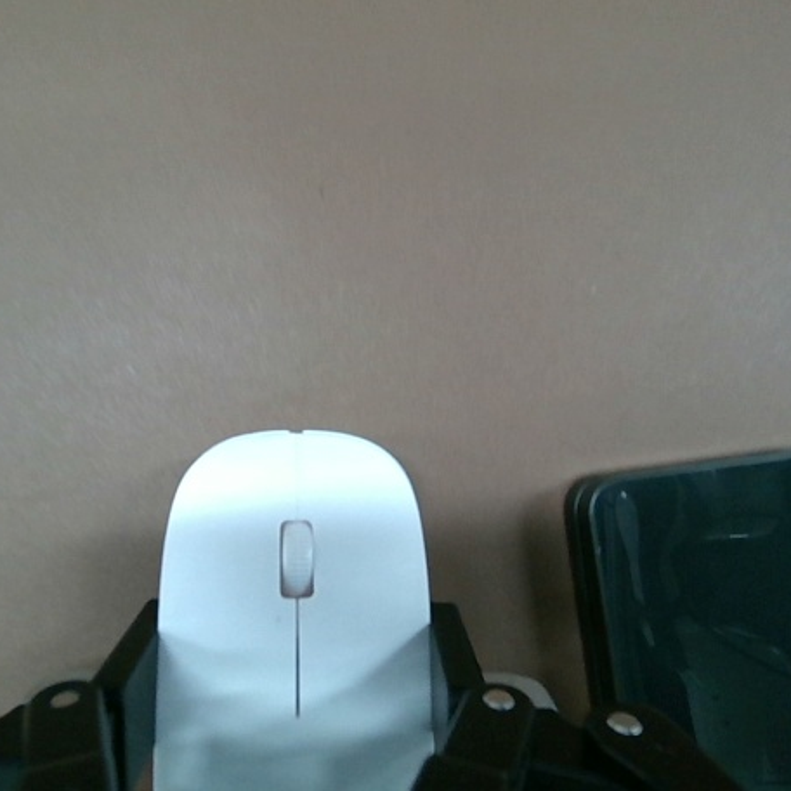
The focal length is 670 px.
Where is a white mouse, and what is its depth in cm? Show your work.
Position in the image: (292, 686)
Endpoints: (160, 610), (429, 610)
Size in the image = 429 - 160 = 269 px
Physical size ~ 5.6 cm
Distance = focal length * physical size / size in the image = 670 * 5.6 / 269 = 13.9 cm
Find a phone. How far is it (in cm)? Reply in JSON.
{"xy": [727, 595], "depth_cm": 16.6}
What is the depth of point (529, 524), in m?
0.177
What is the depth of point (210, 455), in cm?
14.9
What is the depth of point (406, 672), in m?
0.136
